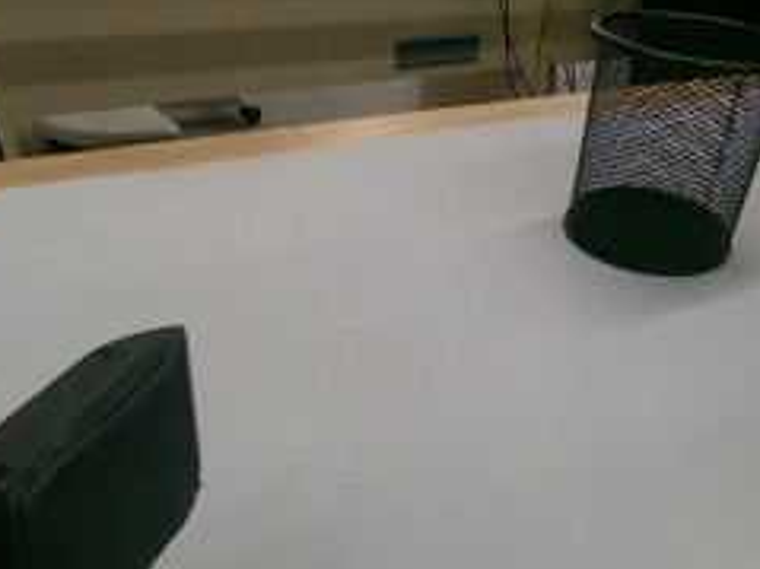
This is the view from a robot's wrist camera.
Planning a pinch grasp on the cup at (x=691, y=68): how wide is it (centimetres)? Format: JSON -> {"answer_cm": 7.4}
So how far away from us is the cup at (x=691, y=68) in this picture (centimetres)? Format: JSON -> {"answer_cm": 26.6}
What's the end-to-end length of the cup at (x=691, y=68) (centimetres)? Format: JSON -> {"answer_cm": 12.4}
